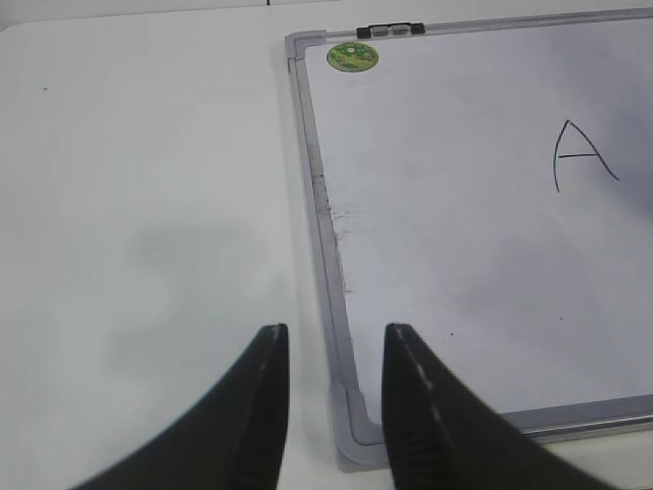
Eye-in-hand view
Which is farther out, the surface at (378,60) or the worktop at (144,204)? The surface at (378,60).
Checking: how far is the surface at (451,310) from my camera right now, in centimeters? Around 34.6cm.
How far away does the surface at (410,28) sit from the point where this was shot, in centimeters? Around 56.3cm.
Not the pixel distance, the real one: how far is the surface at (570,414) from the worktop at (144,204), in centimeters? Around 34.2cm.
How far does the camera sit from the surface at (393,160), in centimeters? Around 43.8cm.
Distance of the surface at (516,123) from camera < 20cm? No.
